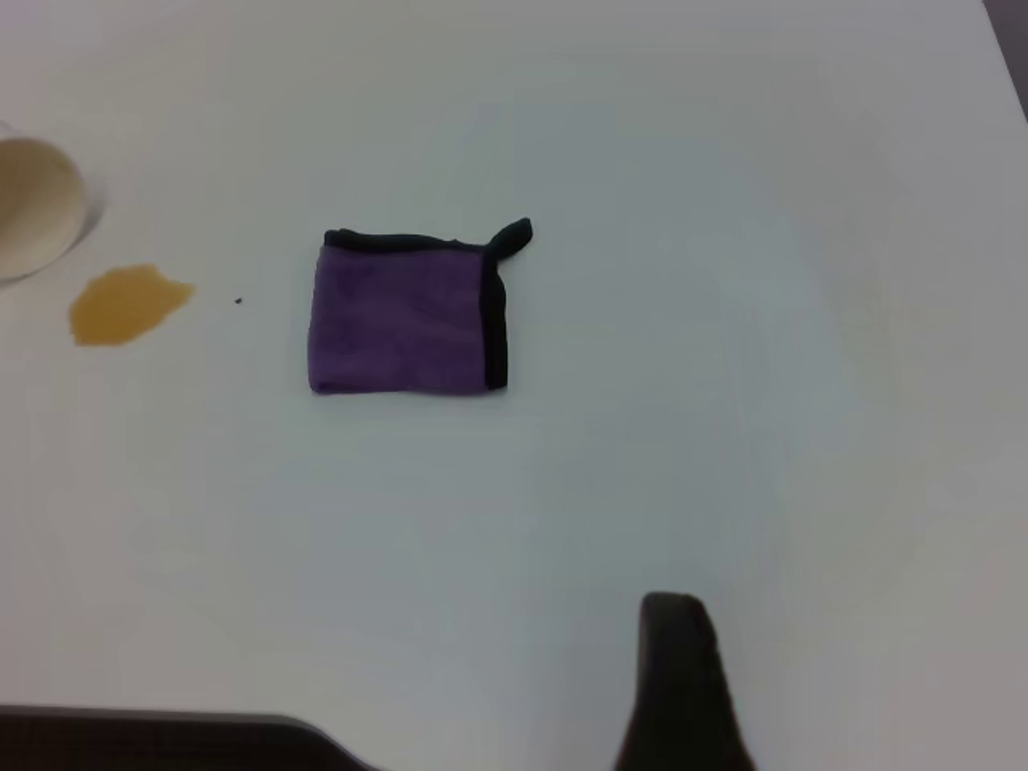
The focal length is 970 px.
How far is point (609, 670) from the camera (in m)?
0.47
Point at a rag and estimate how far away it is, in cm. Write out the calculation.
Pixel: (408, 317)
Edges: (312, 305), (505, 307)
Apparent size = √((505 − 312)² + (307 − 305)²) = 193 px
Actual size ≈ 11.3 cm
Depth = focal length × actual size / apparent size = 970 × 11.3 / 193 = 56.8 cm
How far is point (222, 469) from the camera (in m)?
0.53
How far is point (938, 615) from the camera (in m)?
0.48
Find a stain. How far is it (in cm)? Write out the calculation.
Pixel: (124, 304)
Edges: (71, 330), (170, 280)
Apparent size = √((170 − 71)² + (330 − 280)²) = 111 px
Actual size ≈ 6.3 cm
Depth = focal length × actual size / apparent size = 970 × 6.3 / 111 = 55.1 cm
